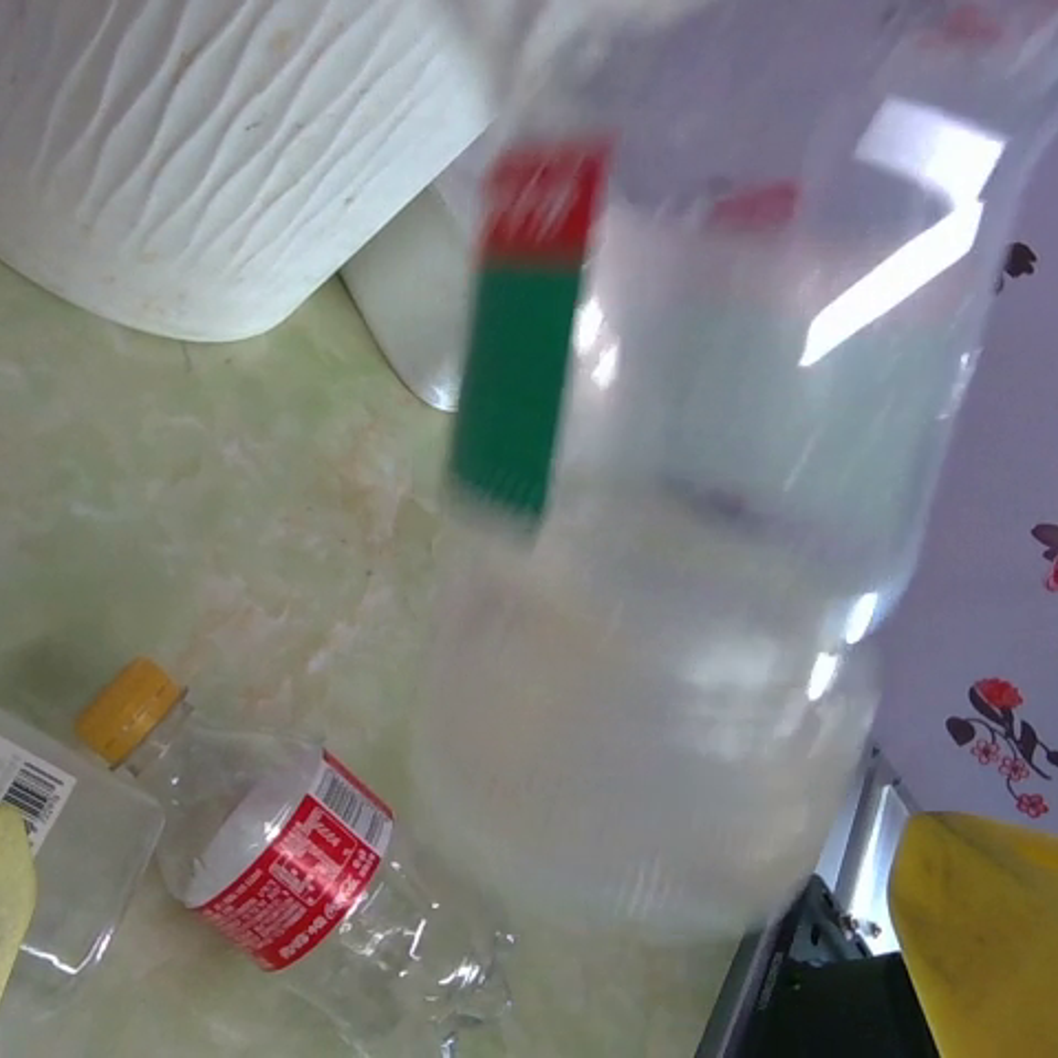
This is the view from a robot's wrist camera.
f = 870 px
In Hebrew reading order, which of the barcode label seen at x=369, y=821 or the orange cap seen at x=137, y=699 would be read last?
the orange cap
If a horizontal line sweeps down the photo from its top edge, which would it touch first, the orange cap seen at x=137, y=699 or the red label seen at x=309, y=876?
the orange cap
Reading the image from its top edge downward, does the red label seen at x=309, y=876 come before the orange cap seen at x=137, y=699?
no
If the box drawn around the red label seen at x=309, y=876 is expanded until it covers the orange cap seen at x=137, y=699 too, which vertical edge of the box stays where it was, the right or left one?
right
